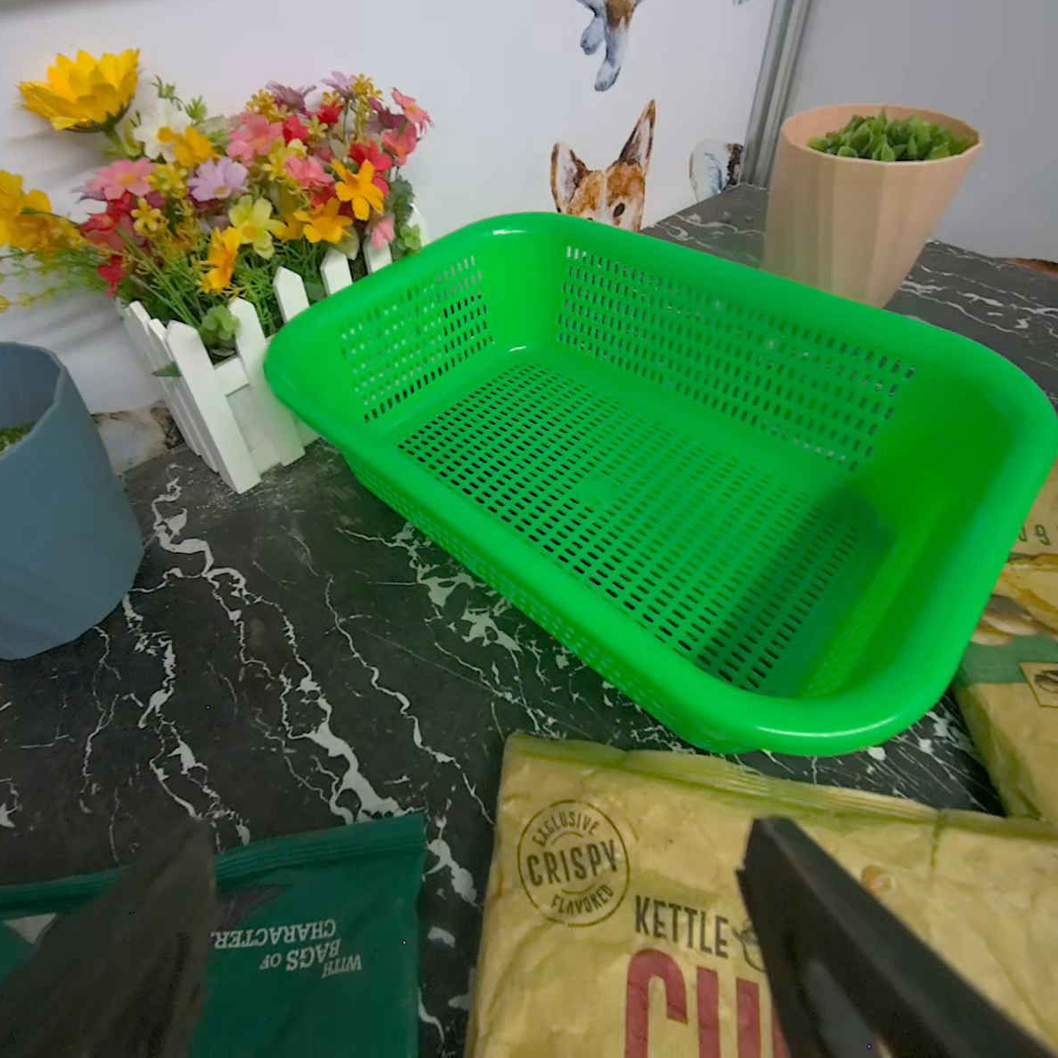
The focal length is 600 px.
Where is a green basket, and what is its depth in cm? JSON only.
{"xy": [805, 724], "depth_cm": 19.2}
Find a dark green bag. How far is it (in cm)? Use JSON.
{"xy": [317, 935], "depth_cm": 22.9}
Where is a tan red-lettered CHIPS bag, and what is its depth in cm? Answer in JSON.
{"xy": [612, 914], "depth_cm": 23.0}
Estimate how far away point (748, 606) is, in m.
0.334
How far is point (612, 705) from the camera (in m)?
0.303
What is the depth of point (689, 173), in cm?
69.9
